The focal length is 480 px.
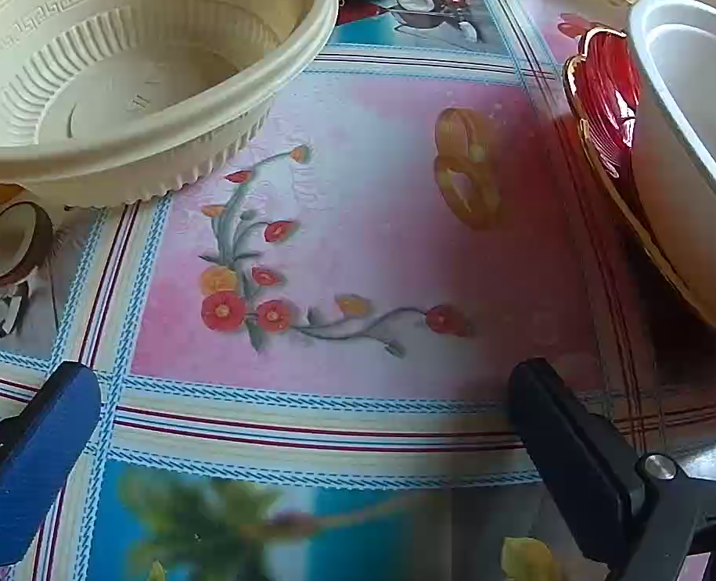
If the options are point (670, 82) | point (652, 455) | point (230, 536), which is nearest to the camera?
point (652, 455)

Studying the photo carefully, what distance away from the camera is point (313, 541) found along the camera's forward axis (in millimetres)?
97

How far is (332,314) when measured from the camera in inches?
4.91

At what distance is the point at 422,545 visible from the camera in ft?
0.32

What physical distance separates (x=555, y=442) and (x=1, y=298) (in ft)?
0.49

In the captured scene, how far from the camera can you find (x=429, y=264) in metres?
0.13

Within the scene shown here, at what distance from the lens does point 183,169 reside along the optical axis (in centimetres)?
12.1

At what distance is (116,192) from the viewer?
11.7 cm

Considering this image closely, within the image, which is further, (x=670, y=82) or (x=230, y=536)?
(x=670, y=82)

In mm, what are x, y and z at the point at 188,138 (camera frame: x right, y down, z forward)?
(-36, -32, 95)

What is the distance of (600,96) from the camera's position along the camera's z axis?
150 millimetres

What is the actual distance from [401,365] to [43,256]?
0.356 ft

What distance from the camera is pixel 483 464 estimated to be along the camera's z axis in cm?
10.9

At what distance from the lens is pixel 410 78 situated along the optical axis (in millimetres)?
172

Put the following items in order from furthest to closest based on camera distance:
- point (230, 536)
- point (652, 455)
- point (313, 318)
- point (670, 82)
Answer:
point (670, 82), point (313, 318), point (230, 536), point (652, 455)

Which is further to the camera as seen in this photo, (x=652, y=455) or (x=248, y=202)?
(x=248, y=202)

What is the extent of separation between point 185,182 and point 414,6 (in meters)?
0.15

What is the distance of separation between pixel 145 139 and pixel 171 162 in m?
0.02

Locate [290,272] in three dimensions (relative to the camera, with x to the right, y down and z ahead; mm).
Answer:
(-18, -5, 129)

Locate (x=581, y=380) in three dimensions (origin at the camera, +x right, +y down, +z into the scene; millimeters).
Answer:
(61, 26, 120)

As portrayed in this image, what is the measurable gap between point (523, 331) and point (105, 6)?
20.2cm

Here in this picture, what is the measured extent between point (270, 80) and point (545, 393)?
3.65 inches

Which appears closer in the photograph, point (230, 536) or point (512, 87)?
point (230, 536)
